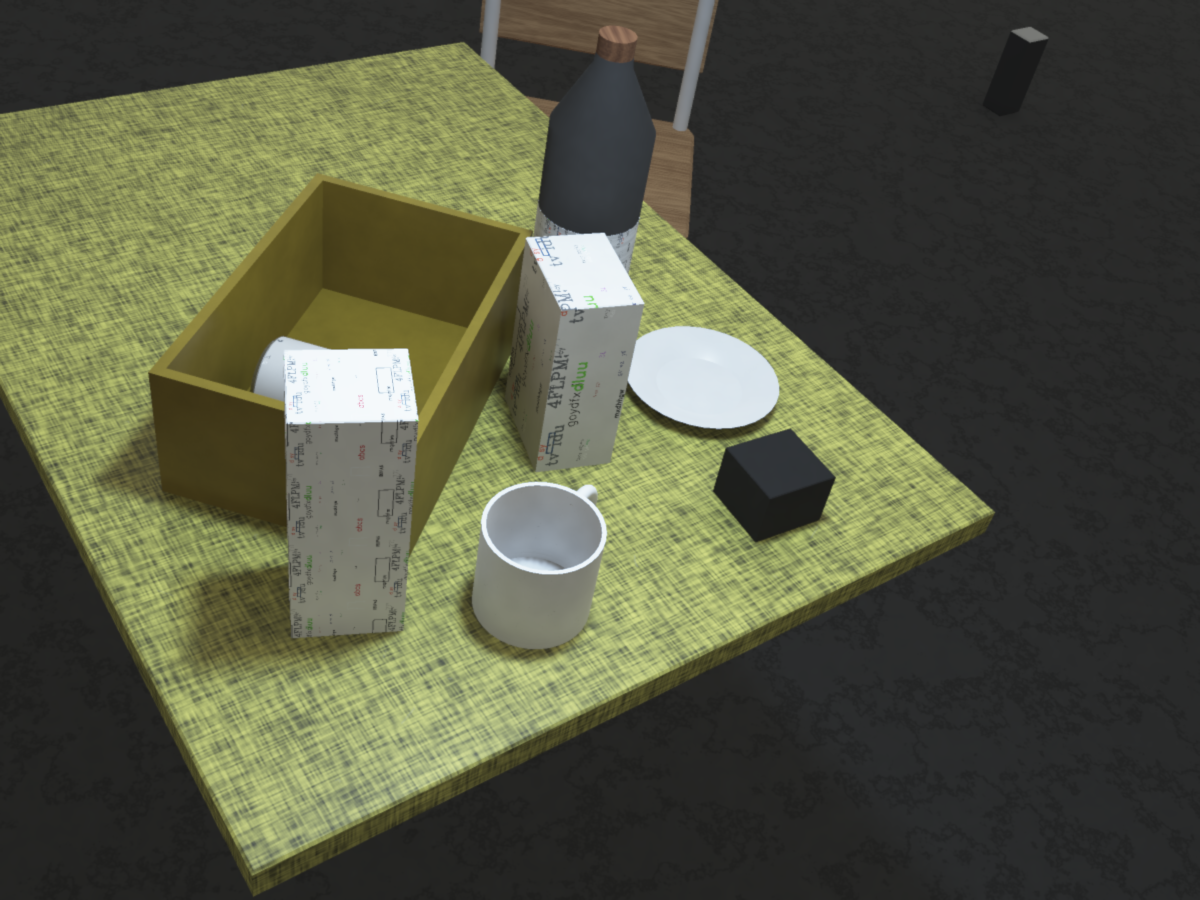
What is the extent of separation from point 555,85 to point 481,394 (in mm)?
2569

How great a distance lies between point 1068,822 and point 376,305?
1402mm

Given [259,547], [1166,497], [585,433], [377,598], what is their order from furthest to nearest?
[1166,497] > [585,433] > [259,547] > [377,598]

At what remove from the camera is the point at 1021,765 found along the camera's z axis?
6.622ft

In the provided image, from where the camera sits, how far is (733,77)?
366.4 centimetres

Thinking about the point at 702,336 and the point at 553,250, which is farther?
the point at 702,336

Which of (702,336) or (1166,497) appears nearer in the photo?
(702,336)

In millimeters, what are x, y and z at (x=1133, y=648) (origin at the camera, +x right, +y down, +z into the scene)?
(947, 352, 2243)

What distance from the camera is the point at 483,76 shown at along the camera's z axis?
1.55 m

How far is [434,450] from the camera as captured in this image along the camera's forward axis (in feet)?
3.12

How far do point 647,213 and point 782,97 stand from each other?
2407mm

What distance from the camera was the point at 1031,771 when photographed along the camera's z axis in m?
2.01

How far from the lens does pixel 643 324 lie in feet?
4.04

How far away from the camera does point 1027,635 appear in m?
2.23

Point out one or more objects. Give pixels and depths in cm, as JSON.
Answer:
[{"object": "mug", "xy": [544, 544], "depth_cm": 97.1}, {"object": "box", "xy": [348, 488], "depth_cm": 80.5}]

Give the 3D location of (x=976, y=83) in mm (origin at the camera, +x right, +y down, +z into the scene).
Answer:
(1158, -1127, 3886)

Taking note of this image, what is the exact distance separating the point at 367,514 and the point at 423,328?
1.241ft

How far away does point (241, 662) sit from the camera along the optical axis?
87.5 centimetres
